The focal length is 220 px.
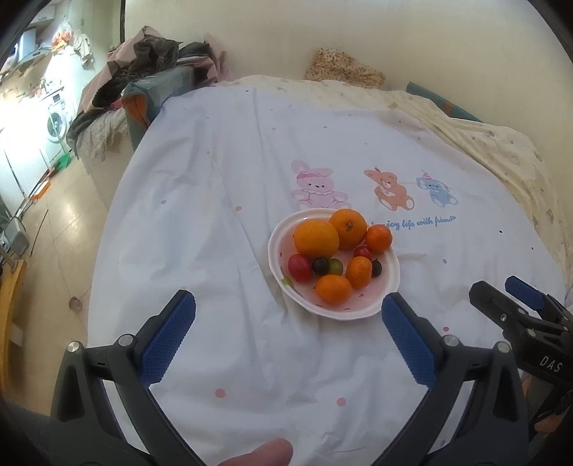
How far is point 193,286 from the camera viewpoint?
9.39 inches

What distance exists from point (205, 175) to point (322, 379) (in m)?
0.383

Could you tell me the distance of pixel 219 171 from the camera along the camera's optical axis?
40.5 centimetres

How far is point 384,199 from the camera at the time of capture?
1.401 ft

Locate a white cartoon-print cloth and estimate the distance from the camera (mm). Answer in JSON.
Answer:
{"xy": [215, 215], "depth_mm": 326}

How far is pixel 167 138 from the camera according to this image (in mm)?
374

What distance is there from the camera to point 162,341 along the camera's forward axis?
71 millimetres

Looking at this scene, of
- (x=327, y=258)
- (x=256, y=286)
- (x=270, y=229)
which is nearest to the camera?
(x=256, y=286)

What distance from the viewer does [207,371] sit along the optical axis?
7.13 inches

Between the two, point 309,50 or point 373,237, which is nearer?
point 373,237

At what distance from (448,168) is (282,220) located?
0.623 m

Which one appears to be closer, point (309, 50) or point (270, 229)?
point (270, 229)

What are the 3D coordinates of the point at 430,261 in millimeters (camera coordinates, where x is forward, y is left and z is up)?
(328, -253, -55)

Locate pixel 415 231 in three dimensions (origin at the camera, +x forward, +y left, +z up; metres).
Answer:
(0.375, -0.246, -0.002)

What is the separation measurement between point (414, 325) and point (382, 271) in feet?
0.841

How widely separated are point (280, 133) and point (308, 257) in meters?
0.375

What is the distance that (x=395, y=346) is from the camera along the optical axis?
9.13 inches

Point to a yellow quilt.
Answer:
(484, 143)

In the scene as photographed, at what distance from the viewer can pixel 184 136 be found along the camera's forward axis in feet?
1.339

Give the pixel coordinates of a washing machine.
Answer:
(57, 122)

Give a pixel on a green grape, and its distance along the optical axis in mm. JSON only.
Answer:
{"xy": [336, 266], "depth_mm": 291}

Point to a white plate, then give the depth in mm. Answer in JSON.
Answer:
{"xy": [389, 287], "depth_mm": 281}
